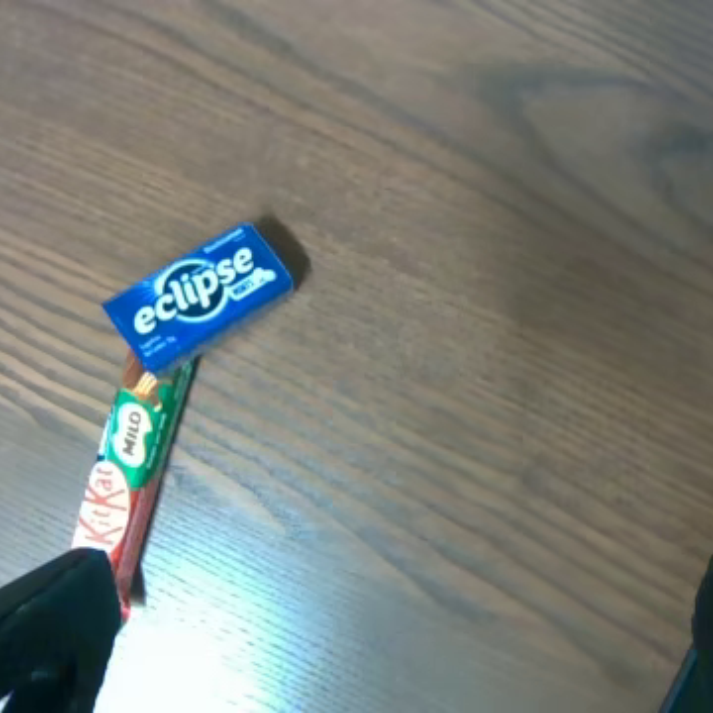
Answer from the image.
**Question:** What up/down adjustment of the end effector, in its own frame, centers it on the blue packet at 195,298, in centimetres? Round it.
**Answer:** 3 centimetres down

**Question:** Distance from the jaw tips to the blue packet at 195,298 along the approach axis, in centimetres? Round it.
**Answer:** roughly 20 centimetres

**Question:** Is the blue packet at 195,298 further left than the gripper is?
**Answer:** yes

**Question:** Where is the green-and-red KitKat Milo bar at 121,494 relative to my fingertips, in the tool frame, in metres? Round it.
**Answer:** 0.13 metres to the left / 0.11 metres down / 0.16 metres forward

